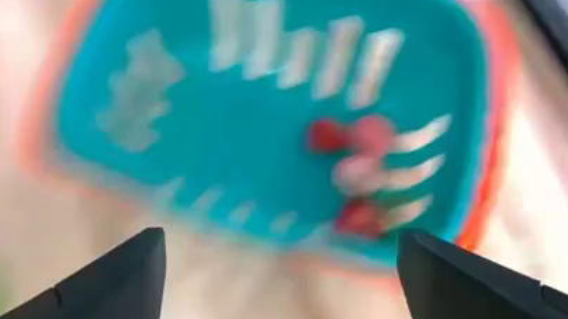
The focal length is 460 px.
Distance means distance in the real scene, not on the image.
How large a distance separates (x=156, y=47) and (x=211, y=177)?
0.318 ft

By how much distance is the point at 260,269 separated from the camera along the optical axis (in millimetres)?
290

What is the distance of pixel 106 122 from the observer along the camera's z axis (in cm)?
27.8

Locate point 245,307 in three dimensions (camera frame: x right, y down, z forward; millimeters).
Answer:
(-24, 92, 282)

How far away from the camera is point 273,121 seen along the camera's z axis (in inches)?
12.76

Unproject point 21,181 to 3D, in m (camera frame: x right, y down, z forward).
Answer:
(-0.181, 0.015, 0.302)

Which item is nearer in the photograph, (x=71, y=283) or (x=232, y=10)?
(x=71, y=283)

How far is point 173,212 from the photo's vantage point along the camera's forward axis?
300 mm

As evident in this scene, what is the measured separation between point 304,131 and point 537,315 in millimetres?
259

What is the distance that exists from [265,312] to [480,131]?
0.16m

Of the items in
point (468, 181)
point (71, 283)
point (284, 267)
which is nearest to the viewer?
point (71, 283)

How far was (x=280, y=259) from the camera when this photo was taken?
293 mm

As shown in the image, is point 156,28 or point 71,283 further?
point 156,28

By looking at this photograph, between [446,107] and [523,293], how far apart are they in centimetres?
21.3

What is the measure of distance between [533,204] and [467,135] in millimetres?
106

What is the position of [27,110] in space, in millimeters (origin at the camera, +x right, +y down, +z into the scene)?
(-187, -36, 320)

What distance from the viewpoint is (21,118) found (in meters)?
0.32

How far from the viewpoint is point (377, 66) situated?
0.31m

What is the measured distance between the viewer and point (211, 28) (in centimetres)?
31.7

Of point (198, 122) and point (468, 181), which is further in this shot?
point (198, 122)

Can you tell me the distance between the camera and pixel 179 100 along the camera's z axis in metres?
0.33

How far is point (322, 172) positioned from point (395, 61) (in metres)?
0.09

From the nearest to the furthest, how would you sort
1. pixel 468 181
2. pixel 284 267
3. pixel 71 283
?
pixel 71 283
pixel 468 181
pixel 284 267
